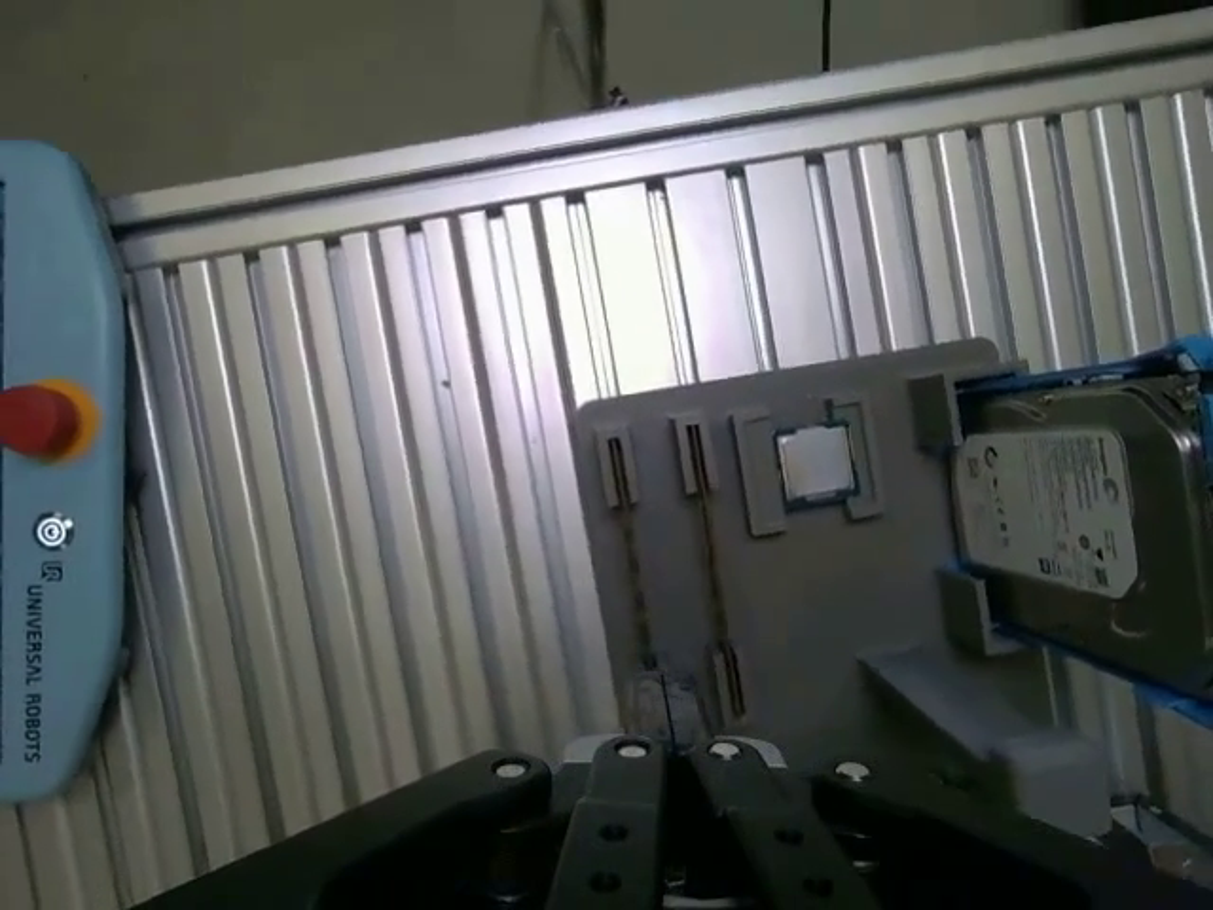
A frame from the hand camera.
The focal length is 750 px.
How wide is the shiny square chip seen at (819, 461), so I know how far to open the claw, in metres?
0.03 metres

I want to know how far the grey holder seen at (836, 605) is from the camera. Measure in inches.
14 inches

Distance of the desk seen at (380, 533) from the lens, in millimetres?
363 millimetres

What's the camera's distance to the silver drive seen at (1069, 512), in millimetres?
269 millimetres

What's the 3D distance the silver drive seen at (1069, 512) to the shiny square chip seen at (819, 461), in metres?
0.10 metres

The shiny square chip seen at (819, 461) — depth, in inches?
14 inches

